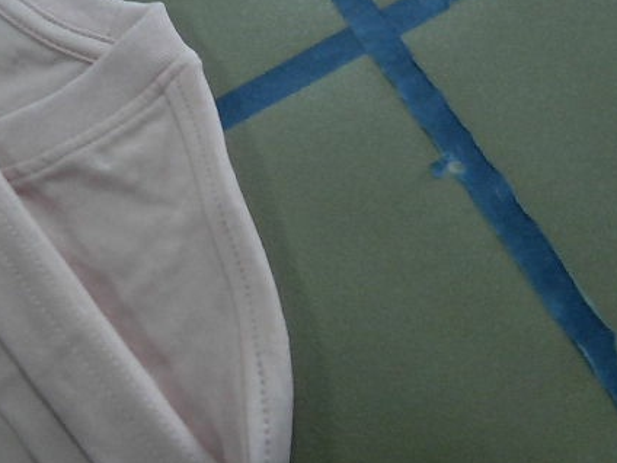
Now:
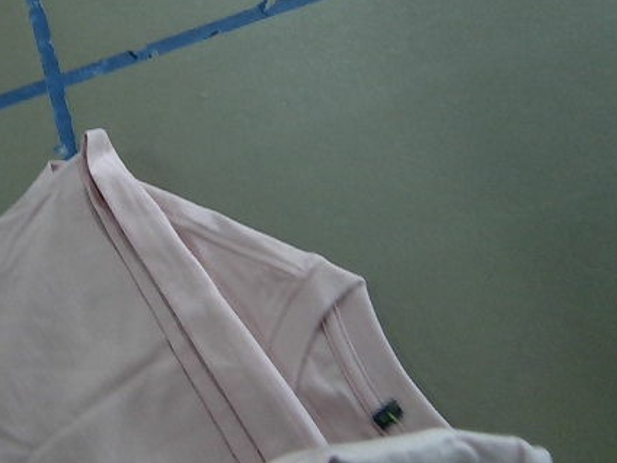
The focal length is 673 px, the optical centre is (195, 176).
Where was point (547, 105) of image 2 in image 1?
out of view
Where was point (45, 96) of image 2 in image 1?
[366, 60]
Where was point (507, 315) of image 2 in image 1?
out of view
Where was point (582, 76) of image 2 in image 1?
out of view
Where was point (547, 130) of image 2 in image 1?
out of view
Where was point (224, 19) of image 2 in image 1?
out of view
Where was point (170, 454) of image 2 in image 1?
out of view
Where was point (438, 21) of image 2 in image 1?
out of view
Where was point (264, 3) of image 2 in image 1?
out of view
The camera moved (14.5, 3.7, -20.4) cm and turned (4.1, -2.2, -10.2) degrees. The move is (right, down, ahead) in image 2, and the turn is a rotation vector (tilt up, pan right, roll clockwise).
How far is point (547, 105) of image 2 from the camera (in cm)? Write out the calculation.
Same point in image 1: out of view, so can't triangulate
Depth ~ 34.1 cm
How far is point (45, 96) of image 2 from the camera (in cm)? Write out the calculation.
Same point in image 1: (366, 60)
Lens distortion: small
Without the rotation = (366, 60) rotated by (-4.1, 2.2, 10.2) degrees = (406, 142)
Disparity in x = 406 - 45 = 361 px
Pixels from centre = 406 - 195 = 211 px
Depth = (focal length * move right - pixels from centre * move ahead) / disparity = (673 * 14.5 - 211 * (-20.4)) / 361 = (9758.5 - (-4304.4)) / 361 = 14062.9 / 361 = 39.0 cm
